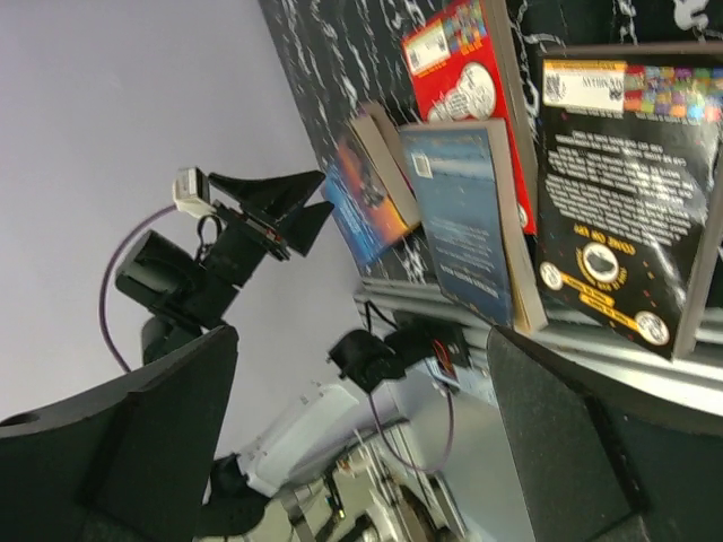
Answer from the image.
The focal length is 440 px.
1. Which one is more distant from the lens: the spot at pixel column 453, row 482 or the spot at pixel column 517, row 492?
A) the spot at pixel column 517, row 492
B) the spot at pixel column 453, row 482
B)
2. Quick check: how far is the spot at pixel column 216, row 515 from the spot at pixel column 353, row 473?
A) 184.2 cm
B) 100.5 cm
B)
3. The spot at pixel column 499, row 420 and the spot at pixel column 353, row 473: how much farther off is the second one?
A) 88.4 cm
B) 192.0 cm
A)
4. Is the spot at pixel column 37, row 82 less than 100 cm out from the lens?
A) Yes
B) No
A)
